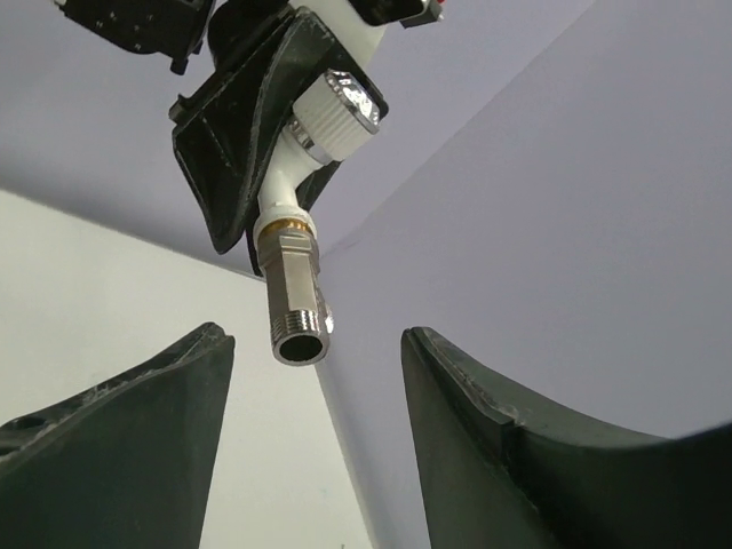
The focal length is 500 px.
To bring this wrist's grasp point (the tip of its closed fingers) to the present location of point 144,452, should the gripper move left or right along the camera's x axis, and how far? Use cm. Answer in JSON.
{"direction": "left", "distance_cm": 1.8}

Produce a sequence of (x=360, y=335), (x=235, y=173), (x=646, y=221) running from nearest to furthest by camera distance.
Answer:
(x=235, y=173) < (x=646, y=221) < (x=360, y=335)

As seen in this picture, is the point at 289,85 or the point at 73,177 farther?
the point at 73,177

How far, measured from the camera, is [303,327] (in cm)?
16.2

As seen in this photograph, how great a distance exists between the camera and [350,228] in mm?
1064

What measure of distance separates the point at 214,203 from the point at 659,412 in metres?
0.627

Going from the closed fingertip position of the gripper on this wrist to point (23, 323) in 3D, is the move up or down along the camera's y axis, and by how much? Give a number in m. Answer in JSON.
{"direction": "down", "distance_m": 0.043}

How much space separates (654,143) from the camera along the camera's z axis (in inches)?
28.30

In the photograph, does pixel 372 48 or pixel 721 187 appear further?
pixel 721 187

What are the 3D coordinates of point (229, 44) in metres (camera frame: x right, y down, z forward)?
(-0.075, -0.126, 0.262)

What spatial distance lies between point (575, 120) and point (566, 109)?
2.9 cm

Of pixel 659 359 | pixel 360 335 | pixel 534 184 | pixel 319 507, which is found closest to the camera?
pixel 659 359

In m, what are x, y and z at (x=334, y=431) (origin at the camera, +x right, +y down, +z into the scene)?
(-0.059, 0.287, 0.898)

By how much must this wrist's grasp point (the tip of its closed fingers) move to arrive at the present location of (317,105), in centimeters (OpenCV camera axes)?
(-0.7, -9.5, 7.7)

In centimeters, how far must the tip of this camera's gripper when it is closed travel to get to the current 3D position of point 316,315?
2.1

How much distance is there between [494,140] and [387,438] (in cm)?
56.6

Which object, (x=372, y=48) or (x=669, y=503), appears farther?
(x=372, y=48)

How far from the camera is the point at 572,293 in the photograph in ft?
2.436

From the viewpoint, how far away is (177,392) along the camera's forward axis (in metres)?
0.090

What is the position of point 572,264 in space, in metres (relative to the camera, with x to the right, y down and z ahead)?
(0.302, -0.015, 0.752)

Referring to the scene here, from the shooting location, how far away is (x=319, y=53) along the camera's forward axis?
0.817 ft

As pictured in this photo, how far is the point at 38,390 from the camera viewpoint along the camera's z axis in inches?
21.40

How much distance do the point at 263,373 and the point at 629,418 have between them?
55.2cm

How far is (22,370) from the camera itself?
0.543 meters

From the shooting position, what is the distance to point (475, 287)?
849 mm

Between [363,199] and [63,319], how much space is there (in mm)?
593

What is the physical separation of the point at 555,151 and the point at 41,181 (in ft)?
2.685
